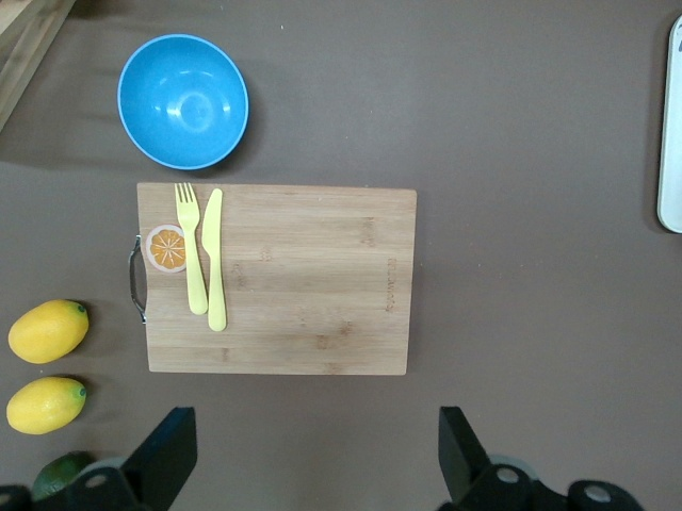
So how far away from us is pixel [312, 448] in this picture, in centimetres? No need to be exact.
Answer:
56
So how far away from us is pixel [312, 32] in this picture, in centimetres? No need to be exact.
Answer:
47
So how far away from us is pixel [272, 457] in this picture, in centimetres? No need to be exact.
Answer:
56
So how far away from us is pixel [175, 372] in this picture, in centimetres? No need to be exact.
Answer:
52
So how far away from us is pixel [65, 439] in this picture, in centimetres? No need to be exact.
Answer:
54
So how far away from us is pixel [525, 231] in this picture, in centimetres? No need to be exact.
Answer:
52
